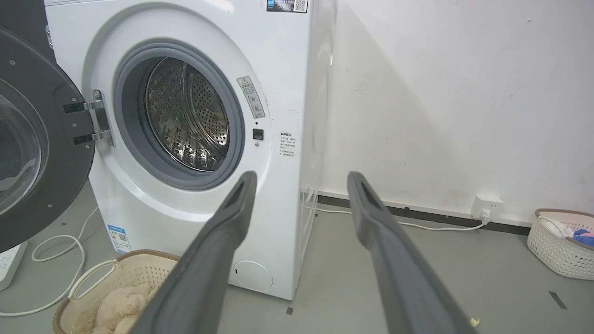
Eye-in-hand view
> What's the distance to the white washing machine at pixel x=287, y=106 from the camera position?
It's roughly 408 millimetres from the lens.
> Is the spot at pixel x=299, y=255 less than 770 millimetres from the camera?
yes
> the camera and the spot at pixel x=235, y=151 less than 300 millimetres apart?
no
